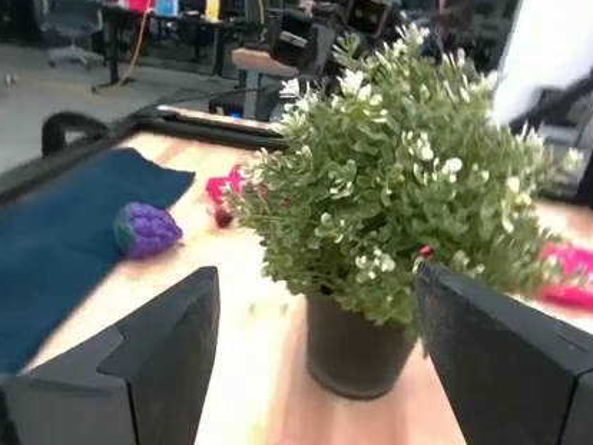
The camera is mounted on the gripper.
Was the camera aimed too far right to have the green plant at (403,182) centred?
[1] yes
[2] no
2
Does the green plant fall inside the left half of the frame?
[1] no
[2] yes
1
